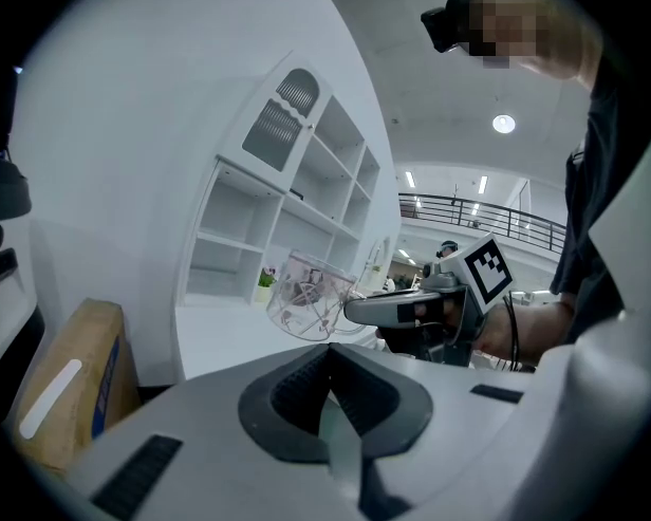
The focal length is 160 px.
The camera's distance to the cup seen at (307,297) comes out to fifteen centimetres.
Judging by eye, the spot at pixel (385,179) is one hundred seventy-five centimetres from the camera.
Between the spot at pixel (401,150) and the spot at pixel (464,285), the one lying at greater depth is the spot at pixel (401,150).
